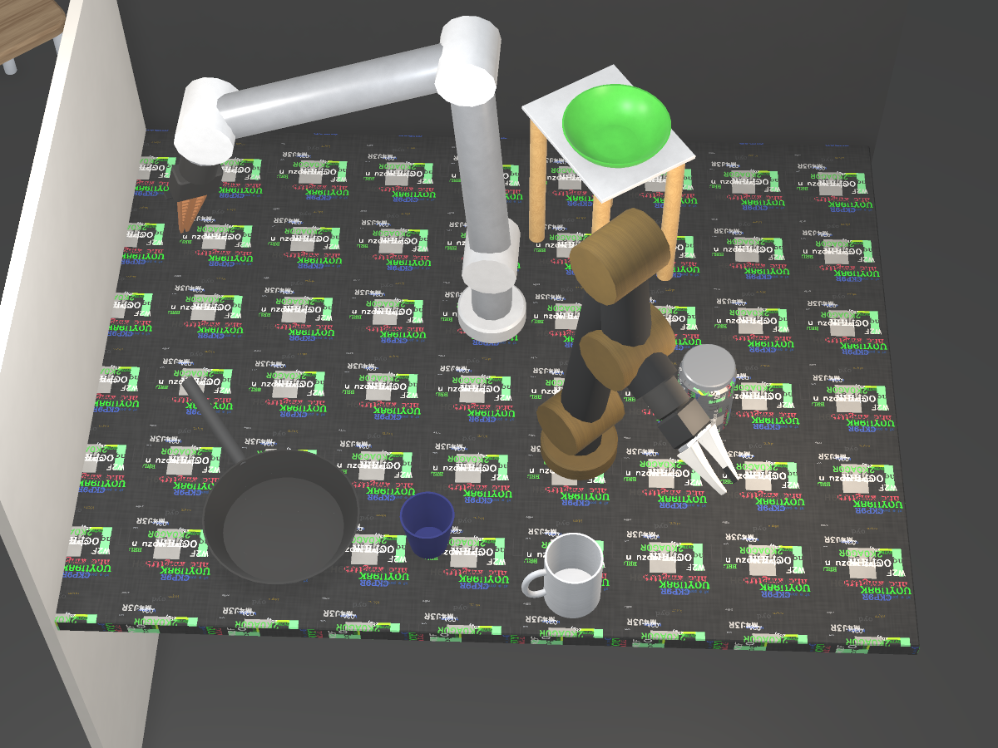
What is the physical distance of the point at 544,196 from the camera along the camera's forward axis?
10.535 feet

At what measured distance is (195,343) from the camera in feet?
10.44

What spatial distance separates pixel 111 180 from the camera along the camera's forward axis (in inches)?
125.77

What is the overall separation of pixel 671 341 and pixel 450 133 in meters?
0.88

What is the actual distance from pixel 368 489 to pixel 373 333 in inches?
11.92

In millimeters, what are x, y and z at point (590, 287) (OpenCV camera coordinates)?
(122, -117, 2595)

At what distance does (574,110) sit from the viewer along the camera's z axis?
300.7 cm

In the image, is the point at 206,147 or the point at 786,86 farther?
the point at 786,86

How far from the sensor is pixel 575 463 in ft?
9.85

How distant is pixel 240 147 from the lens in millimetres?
3429

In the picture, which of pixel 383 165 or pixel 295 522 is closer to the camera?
pixel 295 522

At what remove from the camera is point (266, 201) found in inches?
132.16

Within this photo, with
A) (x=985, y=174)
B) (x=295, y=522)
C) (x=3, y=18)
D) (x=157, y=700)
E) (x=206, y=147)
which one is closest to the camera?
(x=206, y=147)

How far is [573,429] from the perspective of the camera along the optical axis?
2.92 meters

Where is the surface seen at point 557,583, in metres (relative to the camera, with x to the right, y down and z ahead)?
(0.085, 0.305, 2.814)

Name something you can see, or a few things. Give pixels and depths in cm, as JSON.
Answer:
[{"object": "mug", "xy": [570, 575], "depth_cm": 292.5}, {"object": "bowl", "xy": [616, 125], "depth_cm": 302.7}]

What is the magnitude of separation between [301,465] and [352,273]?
0.40 meters

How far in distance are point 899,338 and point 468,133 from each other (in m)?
1.59
